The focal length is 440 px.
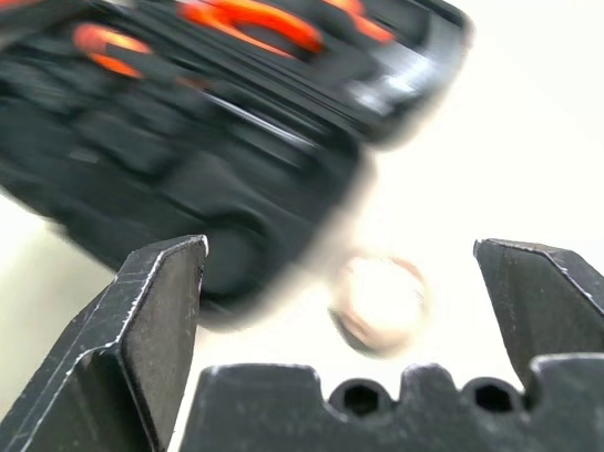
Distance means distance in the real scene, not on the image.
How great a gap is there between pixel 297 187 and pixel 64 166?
13.3cm

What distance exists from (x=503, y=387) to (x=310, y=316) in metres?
0.17

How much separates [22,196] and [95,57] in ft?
0.38

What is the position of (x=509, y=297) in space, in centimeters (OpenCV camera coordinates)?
(4.2, 1.4, 8.7)

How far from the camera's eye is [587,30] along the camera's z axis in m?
0.34

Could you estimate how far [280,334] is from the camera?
0.689 feet

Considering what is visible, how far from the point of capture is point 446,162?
0.26 metres

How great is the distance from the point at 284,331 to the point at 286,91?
143mm

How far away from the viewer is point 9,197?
0.24 meters

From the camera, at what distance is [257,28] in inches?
12.05

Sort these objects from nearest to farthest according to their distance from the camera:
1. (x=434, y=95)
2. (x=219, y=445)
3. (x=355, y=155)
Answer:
(x=219, y=445) → (x=355, y=155) → (x=434, y=95)

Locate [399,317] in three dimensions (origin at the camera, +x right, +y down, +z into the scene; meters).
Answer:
(0.047, 0.044, 0.209)

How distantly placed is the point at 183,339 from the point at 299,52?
25.1 centimetres

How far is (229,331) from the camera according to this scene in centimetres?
21.0

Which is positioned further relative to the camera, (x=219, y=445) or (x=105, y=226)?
(x=105, y=226)

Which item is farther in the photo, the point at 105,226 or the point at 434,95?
the point at 434,95

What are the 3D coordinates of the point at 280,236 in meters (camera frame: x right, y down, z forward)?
(-0.010, 0.005, 0.216)

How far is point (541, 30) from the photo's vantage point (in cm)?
33.3

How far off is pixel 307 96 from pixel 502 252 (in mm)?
195

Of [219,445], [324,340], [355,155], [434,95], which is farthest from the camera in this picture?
[434,95]

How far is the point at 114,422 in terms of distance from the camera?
0.06 m

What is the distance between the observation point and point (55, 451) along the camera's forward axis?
0.05m

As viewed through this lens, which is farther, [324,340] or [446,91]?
[446,91]
